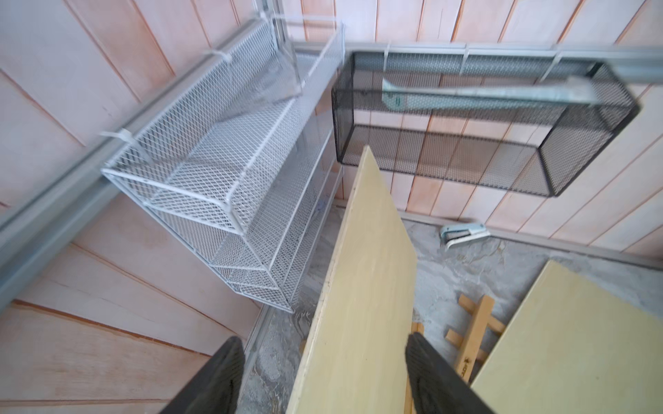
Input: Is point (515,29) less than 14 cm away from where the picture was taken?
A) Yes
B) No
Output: B
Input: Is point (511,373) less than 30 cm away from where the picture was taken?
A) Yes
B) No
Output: B
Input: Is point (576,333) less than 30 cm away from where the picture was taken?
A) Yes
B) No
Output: B
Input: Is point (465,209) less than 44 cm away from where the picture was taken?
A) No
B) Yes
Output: A
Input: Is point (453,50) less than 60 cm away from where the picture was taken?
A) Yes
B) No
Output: A
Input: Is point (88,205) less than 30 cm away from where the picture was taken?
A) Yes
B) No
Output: A
